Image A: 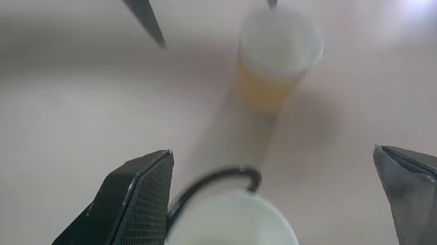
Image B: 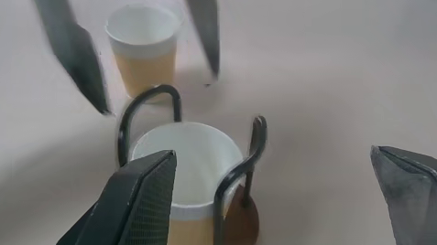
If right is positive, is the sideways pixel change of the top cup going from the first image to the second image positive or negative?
negative
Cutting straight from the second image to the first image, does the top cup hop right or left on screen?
right
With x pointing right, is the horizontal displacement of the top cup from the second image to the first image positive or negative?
positive
